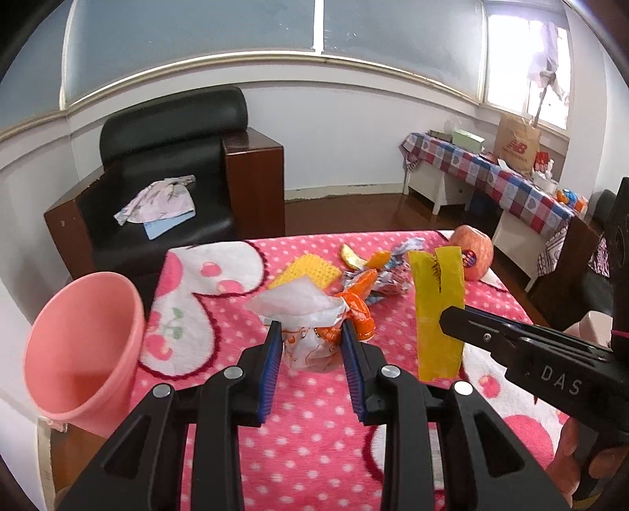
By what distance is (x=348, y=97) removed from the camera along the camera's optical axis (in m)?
1.265

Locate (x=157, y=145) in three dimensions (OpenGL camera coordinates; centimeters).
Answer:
(-76.3, 59.6, -90.1)

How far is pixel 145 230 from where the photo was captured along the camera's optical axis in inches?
26.02

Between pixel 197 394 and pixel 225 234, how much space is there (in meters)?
0.731

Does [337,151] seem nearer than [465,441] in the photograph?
No

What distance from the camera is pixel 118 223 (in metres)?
0.674

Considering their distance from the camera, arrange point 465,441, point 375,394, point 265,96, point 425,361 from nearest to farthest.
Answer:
point 465,441, point 375,394, point 425,361, point 265,96

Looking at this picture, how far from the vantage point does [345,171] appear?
1623 millimetres

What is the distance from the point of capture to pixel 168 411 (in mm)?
56

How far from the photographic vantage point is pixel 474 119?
5.224ft

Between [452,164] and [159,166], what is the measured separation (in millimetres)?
1689

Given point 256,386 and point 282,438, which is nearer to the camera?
point 256,386

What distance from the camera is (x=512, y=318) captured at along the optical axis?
0.252 metres

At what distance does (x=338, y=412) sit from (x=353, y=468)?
0.179ft

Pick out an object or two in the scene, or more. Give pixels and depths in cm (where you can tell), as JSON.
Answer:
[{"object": "pink bin", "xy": [83, 346]}, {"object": "checked-cloth side table", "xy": [491, 173], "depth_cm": 102.1}, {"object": "pink dotted blanket", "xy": [315, 432], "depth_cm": 16.8}, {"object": "black armchair", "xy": [169, 157], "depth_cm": 92.3}]

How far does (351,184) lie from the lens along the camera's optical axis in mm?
1709

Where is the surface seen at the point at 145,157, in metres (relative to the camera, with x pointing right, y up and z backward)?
(-0.814, 0.532, -0.881)

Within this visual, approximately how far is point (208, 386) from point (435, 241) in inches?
16.03
